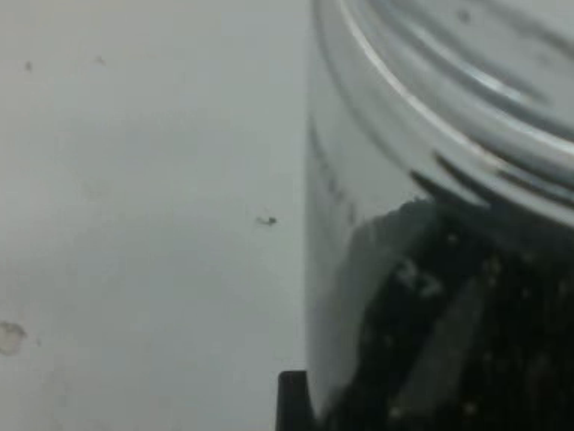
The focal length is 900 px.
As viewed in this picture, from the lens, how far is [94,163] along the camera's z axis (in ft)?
1.174

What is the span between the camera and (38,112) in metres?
0.372

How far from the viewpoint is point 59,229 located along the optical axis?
0.342 m

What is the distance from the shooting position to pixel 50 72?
0.384m

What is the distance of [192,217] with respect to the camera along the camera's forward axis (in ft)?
1.126

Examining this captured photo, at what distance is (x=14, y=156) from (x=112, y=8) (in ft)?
0.281

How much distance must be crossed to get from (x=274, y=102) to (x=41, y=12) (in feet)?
0.375

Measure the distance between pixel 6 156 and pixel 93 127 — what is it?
35 millimetres

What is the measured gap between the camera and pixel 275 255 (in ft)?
1.095

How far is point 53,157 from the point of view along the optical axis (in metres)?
0.360

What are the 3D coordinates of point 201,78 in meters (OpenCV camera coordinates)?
(-0.036, -0.057, 0.380)

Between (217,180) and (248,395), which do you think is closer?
(248,395)

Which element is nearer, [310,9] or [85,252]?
[85,252]

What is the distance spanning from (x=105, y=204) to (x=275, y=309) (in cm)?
8.0

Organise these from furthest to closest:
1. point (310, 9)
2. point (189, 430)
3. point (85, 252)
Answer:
point (310, 9)
point (85, 252)
point (189, 430)

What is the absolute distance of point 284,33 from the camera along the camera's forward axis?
0.393 metres

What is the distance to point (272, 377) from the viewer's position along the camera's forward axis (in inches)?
12.11

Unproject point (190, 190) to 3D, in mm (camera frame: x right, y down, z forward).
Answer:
(-37, -10, 350)

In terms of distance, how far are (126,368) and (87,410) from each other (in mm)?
19

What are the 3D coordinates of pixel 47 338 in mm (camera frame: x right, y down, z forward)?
(-84, 43, 317)

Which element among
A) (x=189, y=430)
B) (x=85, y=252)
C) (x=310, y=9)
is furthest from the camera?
(x=310, y=9)

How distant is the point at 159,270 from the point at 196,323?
27mm

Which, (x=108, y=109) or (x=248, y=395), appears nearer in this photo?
(x=248, y=395)
